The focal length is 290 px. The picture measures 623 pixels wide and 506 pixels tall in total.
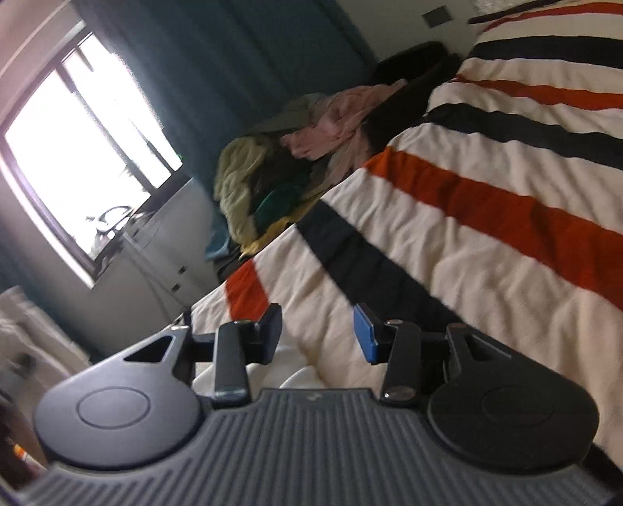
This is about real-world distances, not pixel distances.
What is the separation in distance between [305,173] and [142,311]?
1.491 metres

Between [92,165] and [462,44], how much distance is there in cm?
226.2

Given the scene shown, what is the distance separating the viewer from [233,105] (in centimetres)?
148.2

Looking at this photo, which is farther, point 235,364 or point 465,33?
point 465,33

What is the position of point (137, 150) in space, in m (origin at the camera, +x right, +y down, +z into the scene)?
(-1.129, -0.557, 1.515)

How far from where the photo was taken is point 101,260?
1573 millimetres

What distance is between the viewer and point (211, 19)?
1.281 m

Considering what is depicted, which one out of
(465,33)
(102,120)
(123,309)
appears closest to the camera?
(465,33)

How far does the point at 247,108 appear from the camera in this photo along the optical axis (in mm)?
1496

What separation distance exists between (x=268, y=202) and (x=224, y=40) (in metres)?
1.070

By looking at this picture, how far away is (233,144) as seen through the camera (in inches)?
53.86

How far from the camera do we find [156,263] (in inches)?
64.45

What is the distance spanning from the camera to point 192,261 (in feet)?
5.614

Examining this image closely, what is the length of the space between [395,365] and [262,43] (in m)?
1.798

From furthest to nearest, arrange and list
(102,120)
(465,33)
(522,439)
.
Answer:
(102,120) → (465,33) → (522,439)

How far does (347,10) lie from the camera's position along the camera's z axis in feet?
5.056

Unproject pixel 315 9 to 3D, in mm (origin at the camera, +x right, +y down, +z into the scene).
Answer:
(-10, -1445, 1409)

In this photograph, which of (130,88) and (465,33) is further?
(130,88)

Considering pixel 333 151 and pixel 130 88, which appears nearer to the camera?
pixel 333 151

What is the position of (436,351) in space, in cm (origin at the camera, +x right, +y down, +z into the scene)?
(3.7, 3.5, 8.0)

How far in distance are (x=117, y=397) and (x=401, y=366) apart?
0.228ft

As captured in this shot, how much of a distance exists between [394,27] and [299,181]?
47.33 inches

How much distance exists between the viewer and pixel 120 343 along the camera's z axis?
5.549 feet
